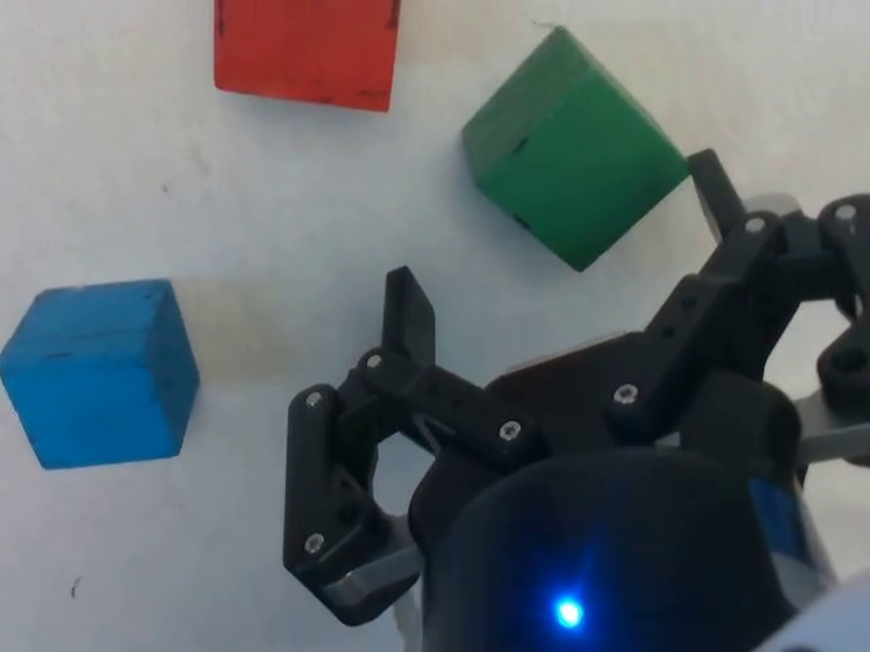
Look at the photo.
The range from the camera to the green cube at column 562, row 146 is 0.251 metres.
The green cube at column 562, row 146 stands 0.050 metres high.
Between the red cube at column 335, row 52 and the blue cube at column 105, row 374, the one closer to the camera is the red cube.
